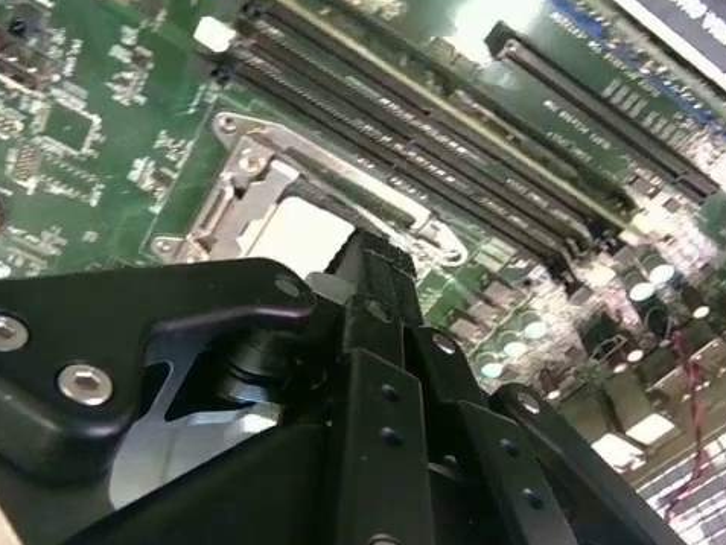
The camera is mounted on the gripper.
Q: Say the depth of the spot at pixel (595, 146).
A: approx. 0.208 meters
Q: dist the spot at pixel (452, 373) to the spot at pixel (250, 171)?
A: approx. 0.115 meters
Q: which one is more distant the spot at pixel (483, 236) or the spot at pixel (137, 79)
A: the spot at pixel (483, 236)
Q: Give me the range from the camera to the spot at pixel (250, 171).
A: approx. 0.205 meters
